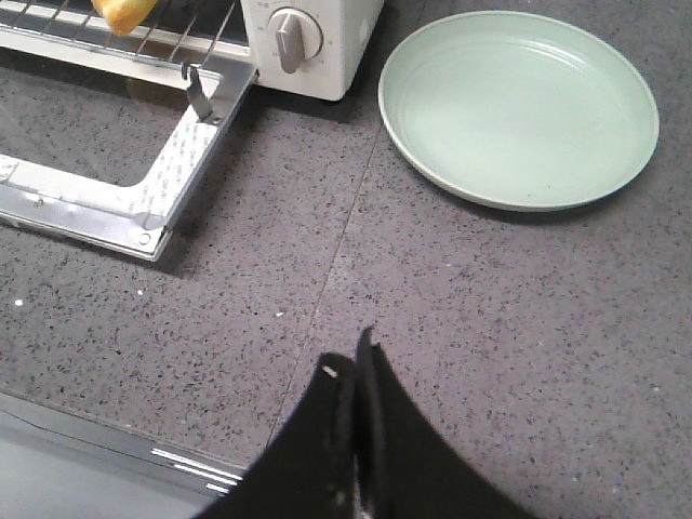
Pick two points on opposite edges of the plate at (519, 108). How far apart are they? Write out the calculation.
True size ≈ 19.5 cm
Edges: (380, 111), (657, 111)
Size in pixels = 657 - 380 = 277 px
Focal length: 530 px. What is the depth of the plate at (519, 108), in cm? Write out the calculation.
Depth = focal length · true size / size in pixels = 530 · 19.5 / 277 = 37.3 cm
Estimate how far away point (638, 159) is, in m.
0.360
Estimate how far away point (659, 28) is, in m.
0.473
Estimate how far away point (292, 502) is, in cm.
6.4
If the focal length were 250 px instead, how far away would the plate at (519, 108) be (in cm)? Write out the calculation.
Depth = focal length · true size / size in pixels = 250 · 19.5 / 277 = 17.6 cm
